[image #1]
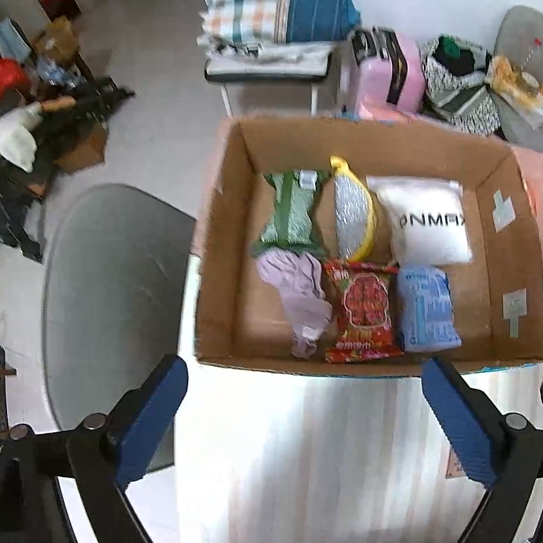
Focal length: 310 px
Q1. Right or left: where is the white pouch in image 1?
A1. right

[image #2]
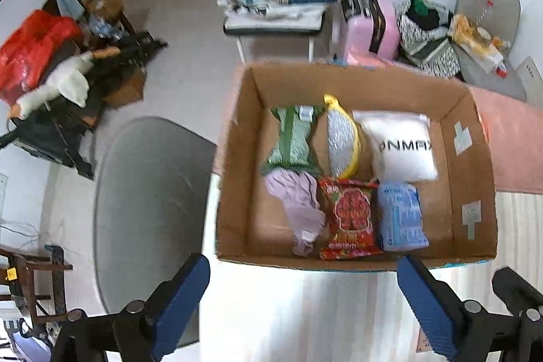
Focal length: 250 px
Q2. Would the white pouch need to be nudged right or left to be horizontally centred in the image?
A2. left

